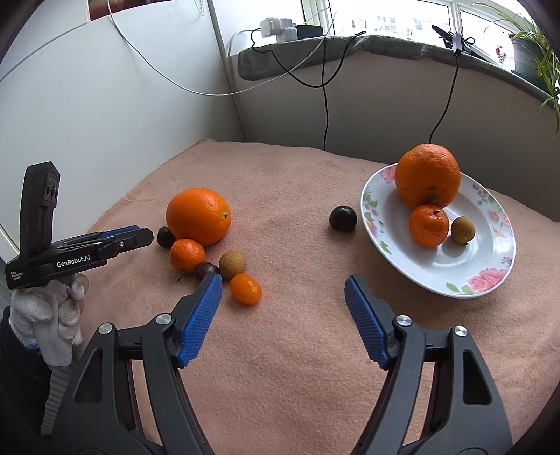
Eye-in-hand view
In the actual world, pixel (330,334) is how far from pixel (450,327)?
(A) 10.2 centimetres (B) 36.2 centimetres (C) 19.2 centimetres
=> (A) 10.2 centimetres
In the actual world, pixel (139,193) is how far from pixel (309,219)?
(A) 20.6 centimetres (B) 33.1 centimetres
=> (B) 33.1 centimetres
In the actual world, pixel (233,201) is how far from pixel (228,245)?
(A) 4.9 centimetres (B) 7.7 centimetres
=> (B) 7.7 centimetres
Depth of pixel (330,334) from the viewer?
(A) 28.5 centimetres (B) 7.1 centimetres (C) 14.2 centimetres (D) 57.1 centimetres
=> (C) 14.2 centimetres
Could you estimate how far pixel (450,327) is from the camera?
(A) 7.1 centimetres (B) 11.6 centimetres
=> (B) 11.6 centimetres
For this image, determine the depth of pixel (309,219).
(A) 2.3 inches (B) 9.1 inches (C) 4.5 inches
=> (B) 9.1 inches
